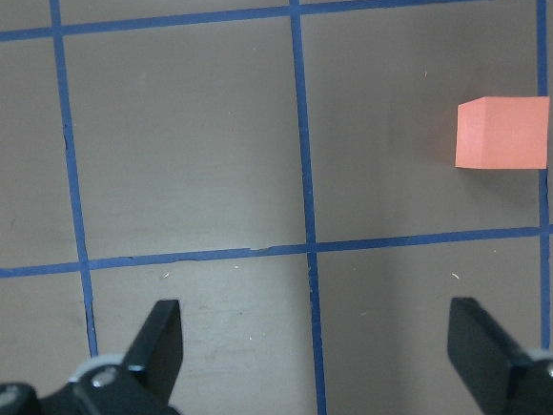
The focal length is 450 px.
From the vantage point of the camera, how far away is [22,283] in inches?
18.73

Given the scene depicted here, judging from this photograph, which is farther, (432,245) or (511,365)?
(432,245)

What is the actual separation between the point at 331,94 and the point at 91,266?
0.307m

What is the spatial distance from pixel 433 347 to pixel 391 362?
0.046 metres

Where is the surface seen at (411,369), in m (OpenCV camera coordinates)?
(0.143, 0.172, 0.472)

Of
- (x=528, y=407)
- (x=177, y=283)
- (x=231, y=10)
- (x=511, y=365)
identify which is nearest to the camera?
(x=528, y=407)

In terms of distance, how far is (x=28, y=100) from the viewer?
1.496 feet

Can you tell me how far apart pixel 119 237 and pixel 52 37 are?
0.212 meters

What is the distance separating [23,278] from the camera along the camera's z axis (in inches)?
18.71

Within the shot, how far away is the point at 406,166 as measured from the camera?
45.3cm

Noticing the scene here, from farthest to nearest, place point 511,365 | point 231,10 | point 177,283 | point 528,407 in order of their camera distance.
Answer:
point 177,283 → point 231,10 → point 511,365 → point 528,407

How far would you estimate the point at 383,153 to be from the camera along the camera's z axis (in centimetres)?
45.2

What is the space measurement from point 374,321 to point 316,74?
0.261 metres

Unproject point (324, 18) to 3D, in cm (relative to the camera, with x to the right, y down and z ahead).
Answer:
(4.8, -18.8, 44.0)

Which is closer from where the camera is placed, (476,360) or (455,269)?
(476,360)

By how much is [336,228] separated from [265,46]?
0.649 ft

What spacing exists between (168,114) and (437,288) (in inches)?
12.99

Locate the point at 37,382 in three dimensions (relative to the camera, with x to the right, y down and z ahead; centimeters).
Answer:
(-25.8, 18.9, 48.7)

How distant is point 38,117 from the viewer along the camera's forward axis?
1.501 feet

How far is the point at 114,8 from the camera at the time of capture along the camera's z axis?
0.444 metres

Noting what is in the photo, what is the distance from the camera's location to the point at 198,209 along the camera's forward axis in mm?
463

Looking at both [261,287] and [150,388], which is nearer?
[150,388]

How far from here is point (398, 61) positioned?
0.443 metres
